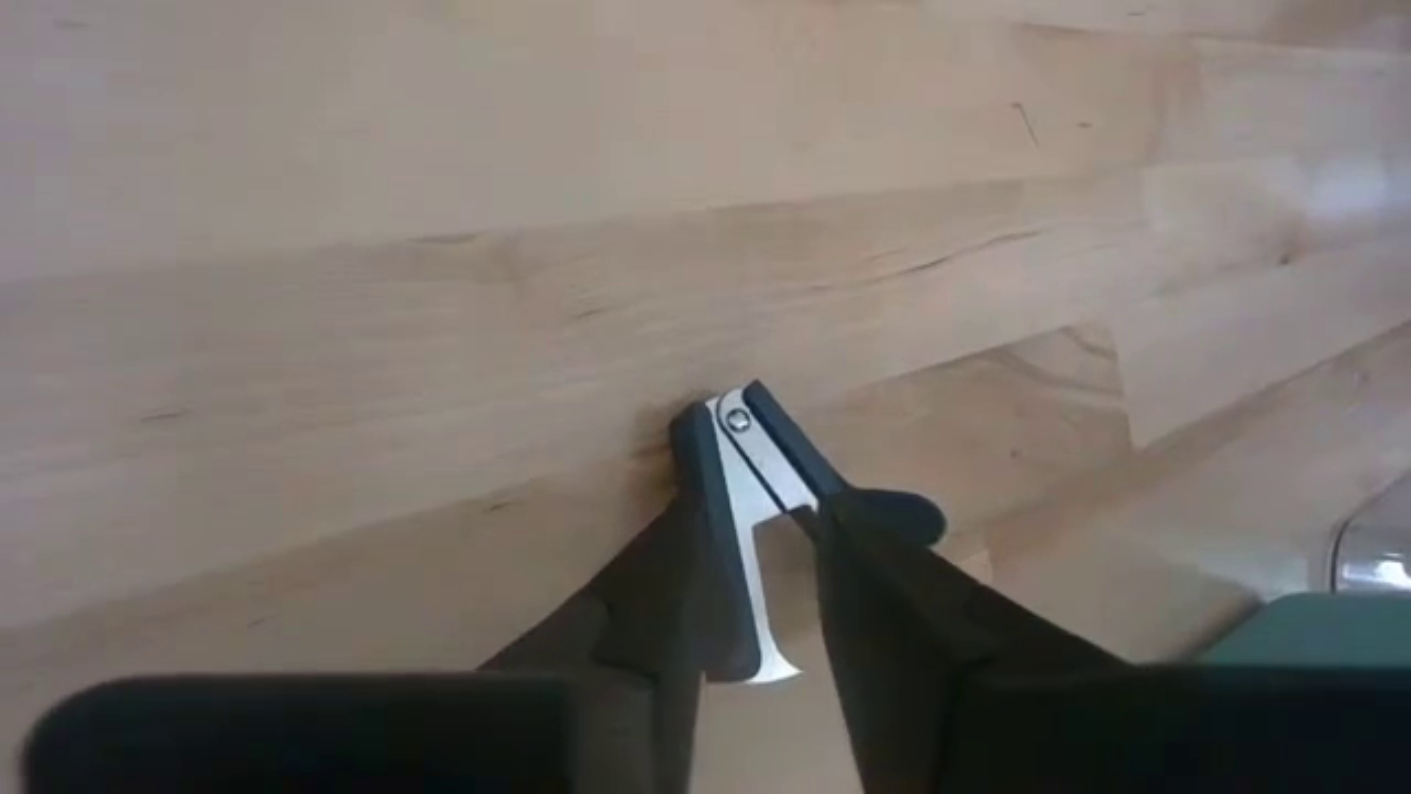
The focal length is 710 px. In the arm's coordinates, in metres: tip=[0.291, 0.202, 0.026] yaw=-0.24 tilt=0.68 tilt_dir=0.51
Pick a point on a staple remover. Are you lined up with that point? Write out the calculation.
Staple remover: pixel (750, 497)
Spot straight below the gripper: (639, 506)
Offset right in the image ≈ 0.015 m
Offset up in the image ≈ 0.003 m
Image right, in the arm's axes = (cos(yaw), sin(yaw)) = (cos(-0.24), sin(-0.24)) = (0.971, -0.238)
Image up, in the arm's axes = (-sin(yaw), cos(yaw)) = (0.238, 0.971)
Move = offset right · image right + offset up · image up = 0.015 · (0.971, -0.238) + 0.003 · (0.238, 0.971) = (0.015, -0.001) m
Goal = tip + move = (0.291, 0.202) + (0.015, -0.001) = (0.306, 0.201) m
Distance to move = √(0.015² + (-0.001)²) = 0.015 m
Lined up (within 0.02 m)? 0.015 < 0.02, so yes
